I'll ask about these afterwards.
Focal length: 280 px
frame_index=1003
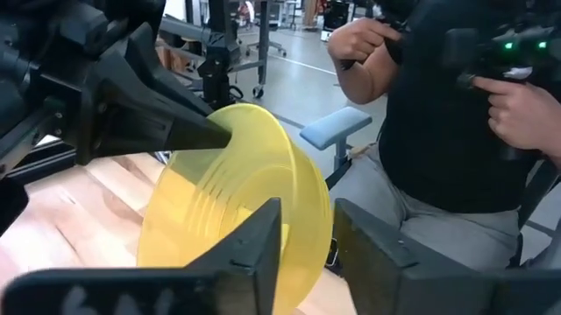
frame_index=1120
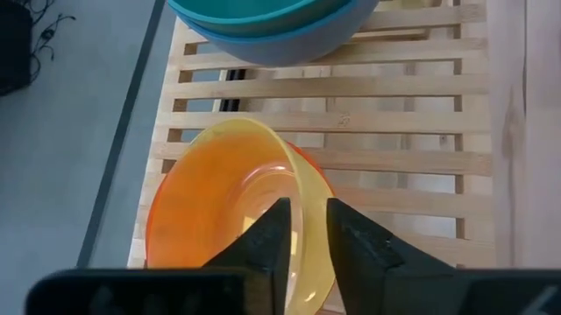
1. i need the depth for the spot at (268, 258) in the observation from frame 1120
6.2 cm.
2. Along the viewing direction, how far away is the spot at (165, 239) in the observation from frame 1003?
18.1 cm.
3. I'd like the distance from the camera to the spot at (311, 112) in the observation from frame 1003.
274.0 cm.
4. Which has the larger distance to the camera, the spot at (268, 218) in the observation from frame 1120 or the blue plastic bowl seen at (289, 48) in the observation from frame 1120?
The blue plastic bowl seen at (289, 48) in the observation from frame 1120.
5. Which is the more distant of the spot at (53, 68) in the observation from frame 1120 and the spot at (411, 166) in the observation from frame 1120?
The spot at (53, 68) in the observation from frame 1120.
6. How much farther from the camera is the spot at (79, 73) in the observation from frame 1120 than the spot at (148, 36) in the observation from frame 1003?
155.7 cm.
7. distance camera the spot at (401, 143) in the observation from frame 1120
19.3 cm.
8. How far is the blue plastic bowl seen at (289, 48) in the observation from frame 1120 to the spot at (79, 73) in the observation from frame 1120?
205.6 cm.
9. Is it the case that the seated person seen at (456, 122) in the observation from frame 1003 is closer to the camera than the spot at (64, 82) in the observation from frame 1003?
Nope.
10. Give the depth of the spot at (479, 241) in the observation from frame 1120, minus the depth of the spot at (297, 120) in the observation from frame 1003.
-237.9 cm.
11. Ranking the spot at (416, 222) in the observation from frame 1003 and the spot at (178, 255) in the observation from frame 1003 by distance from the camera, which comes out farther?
The spot at (416, 222) in the observation from frame 1003.
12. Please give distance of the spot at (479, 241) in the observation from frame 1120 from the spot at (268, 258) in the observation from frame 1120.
16.2 cm.
